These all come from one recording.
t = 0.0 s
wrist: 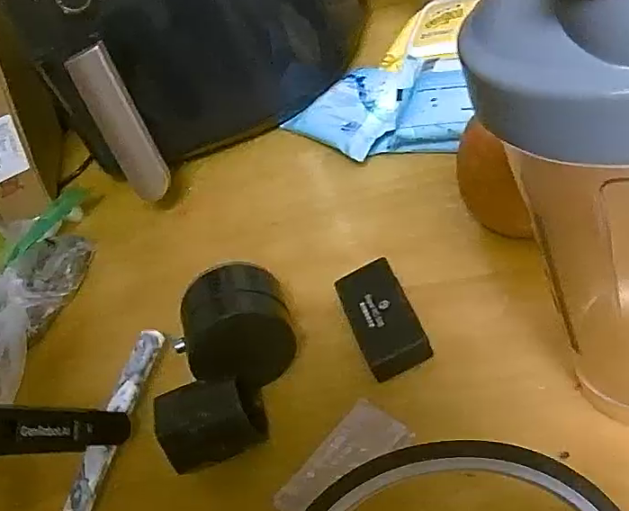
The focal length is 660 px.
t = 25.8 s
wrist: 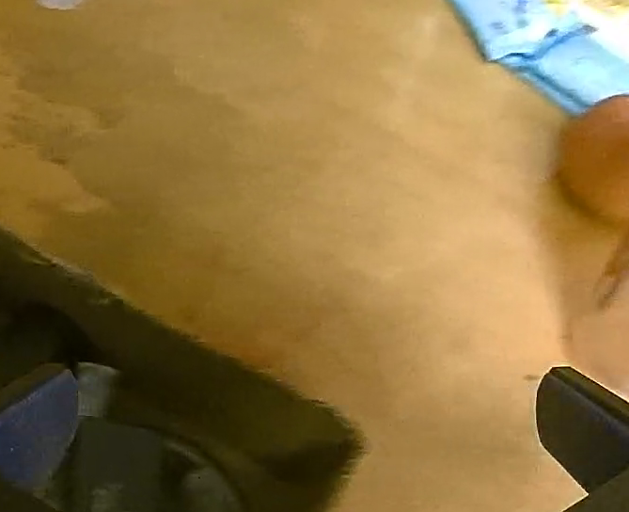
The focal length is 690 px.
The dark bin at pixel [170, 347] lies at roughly 24.8cm from the camera.
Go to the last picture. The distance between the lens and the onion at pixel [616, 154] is 37.4cm.
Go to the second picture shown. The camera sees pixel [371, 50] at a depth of 48.5cm.
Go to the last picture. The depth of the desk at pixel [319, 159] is 40.9cm.
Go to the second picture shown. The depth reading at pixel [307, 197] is 38.8cm.
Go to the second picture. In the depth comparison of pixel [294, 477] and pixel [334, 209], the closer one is pixel [294, 477].
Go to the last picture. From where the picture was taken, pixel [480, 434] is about 31.2cm away.
